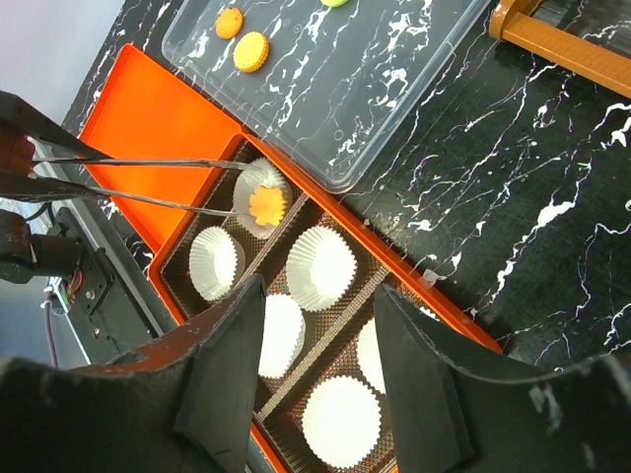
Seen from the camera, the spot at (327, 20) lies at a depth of 42.5 centimetres.
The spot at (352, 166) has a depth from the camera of 38.8 centimetres.
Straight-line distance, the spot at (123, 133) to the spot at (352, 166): 40.1 centimetres.
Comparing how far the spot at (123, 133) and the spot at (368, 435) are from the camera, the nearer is the spot at (368, 435).
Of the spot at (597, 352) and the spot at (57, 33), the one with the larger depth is the spot at (57, 33).
